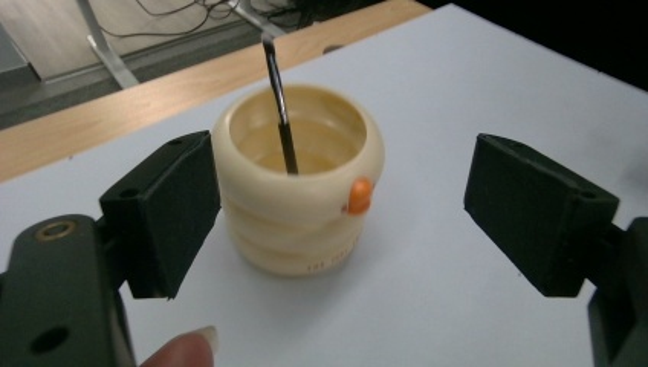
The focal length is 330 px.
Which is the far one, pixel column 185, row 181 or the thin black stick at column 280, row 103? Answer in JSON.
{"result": "thin black stick at column 280, row 103"}
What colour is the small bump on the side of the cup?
The small bump is orange.
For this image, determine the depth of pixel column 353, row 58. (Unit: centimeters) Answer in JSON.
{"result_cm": 43.0}
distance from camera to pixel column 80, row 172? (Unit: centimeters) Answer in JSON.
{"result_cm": 27.6}
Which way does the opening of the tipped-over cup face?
It isn't tipped over; it's upright.
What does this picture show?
A cream-coloured cup with a thin dark utensil in it sits on a white surface between two black gripper jaws, with a fingertip visible at the bottom edge.
